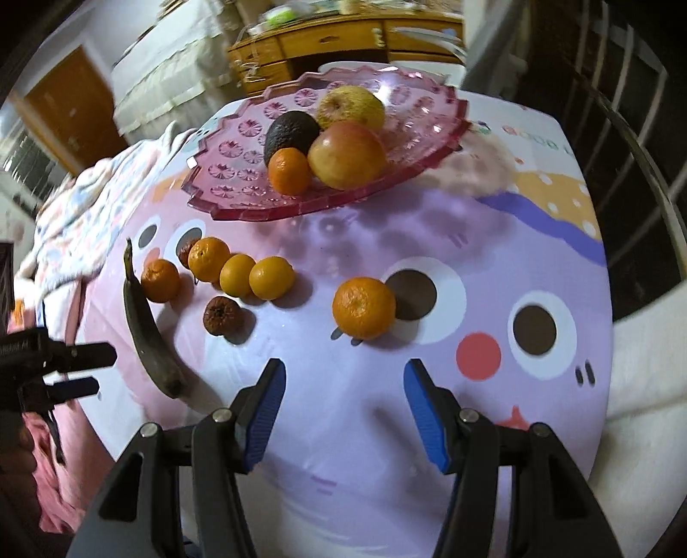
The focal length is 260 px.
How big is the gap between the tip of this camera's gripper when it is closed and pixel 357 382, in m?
0.047

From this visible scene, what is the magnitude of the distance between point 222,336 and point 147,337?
7.8cm

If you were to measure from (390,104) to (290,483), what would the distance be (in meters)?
0.381

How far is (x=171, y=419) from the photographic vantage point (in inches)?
7.22

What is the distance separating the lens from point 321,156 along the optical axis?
0.186m

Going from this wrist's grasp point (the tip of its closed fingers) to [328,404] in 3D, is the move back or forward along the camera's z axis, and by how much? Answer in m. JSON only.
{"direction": "forward", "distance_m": 0.039}

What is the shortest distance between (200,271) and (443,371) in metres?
0.207

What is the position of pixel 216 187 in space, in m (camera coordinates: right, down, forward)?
(-0.121, -0.102, 0.212)

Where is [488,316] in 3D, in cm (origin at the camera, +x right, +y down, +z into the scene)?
(10.3, 1.5, 16.8)

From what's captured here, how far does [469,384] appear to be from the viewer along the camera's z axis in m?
0.154

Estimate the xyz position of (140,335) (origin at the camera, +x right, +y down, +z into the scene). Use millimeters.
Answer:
(-189, 36, 187)

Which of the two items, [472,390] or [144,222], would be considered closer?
[472,390]

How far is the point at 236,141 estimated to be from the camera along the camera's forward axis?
25.3cm

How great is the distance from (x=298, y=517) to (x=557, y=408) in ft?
0.663

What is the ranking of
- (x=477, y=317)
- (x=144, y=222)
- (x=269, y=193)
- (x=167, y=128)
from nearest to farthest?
1. (x=477, y=317)
2. (x=269, y=193)
3. (x=144, y=222)
4. (x=167, y=128)

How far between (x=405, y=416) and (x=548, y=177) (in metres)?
0.285

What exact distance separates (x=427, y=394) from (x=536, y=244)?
18.1 centimetres

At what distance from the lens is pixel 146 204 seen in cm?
33.8

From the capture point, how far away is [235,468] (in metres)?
0.062

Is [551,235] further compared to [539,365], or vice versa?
[551,235]

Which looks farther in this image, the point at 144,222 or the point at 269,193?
the point at 144,222

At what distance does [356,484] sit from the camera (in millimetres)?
142

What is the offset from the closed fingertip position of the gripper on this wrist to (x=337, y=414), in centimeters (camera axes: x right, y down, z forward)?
(-0.6, 4.3, 3.5)

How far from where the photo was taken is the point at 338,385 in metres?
0.172

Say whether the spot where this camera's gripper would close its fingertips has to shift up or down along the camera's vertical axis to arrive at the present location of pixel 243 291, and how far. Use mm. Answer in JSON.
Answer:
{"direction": "up", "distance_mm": 40}

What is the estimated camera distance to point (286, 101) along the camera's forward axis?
10.62 inches

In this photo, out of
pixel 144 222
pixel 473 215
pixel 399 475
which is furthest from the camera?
pixel 144 222
